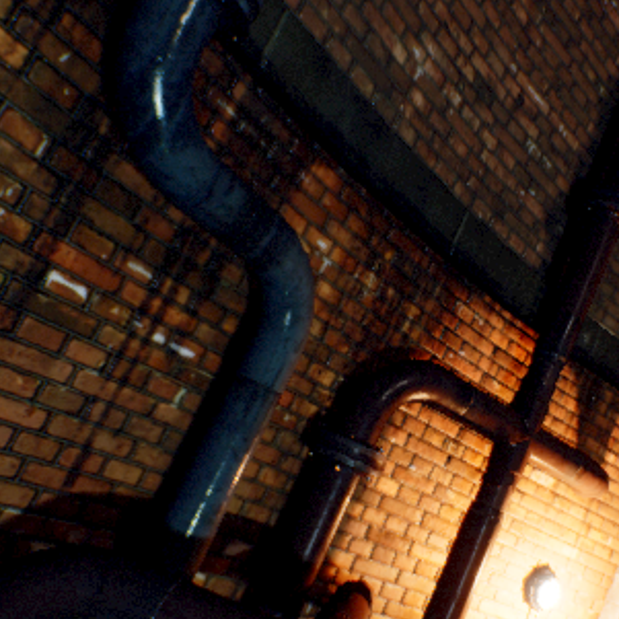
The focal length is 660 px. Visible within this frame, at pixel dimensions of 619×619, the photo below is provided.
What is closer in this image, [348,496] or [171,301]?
[171,301]

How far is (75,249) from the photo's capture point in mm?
2527

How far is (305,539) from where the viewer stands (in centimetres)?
296

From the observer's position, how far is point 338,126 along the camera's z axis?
10.1 feet

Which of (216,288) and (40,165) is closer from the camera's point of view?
(40,165)

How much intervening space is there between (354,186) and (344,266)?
0.39 meters

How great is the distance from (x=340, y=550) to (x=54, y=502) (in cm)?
148

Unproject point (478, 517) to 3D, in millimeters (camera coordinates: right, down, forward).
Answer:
(931, 1156, 3434)

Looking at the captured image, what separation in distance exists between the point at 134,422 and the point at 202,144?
1.15 meters

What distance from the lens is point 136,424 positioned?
2.77 m

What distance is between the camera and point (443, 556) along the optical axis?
3.78 m

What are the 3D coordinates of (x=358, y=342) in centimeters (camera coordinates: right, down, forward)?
(27, 18, 342)

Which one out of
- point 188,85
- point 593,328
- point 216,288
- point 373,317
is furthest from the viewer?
point 593,328

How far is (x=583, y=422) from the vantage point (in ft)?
13.9

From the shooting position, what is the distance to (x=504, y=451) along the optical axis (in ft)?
11.5

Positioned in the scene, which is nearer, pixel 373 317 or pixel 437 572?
pixel 373 317

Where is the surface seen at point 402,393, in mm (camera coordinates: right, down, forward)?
(459, 419, 3147)

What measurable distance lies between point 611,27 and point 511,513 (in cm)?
329

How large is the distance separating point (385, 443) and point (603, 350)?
1758 millimetres

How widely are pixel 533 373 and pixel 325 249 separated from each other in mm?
1415

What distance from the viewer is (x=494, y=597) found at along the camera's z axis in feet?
12.9

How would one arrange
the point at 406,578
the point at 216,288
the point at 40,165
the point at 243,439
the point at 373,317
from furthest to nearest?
the point at 406,578
the point at 373,317
the point at 216,288
the point at 243,439
the point at 40,165

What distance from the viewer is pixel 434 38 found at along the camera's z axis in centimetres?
351
